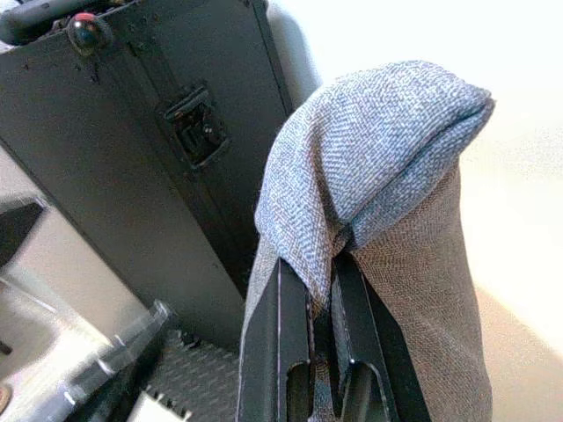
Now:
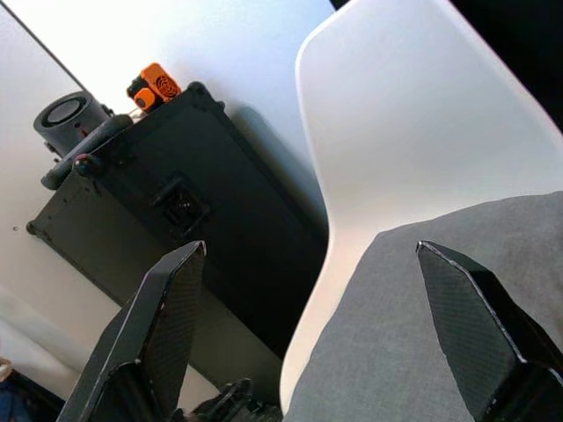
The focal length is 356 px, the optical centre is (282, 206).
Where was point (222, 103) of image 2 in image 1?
[266, 1]
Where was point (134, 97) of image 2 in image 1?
out of view
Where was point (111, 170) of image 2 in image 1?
[121, 49]
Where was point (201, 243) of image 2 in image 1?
on the gripper
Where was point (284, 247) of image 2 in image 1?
hidden
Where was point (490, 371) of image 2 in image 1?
on the gripper
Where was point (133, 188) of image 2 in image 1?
[146, 86]
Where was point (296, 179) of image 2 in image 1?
hidden
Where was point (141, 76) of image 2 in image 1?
out of view
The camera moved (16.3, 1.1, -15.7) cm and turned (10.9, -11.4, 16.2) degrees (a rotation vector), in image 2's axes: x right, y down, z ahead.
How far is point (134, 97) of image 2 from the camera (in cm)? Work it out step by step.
Match in image 1: out of view, so can't triangulate
Depth: about 74.7 cm
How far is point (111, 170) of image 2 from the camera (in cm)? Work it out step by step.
Match in image 1: (121, 49)
Lens distortion: small
With the camera's turn undone = (121, 49) rotated by (-10.9, 11.4, -16.2) degrees = (182, 167)
Shift in x = 182 - 111 = 71 px
Pixels from centre = 182 - 282 = -100 px
Depth = (focal length * move right - pixels from centre * move ahead) / shift = (356 * 16.3 - (-100) * (-15.7)) / 71 = (5802.8 - 1570) / 71 = 4232.8 / 71 = 59.6 cm
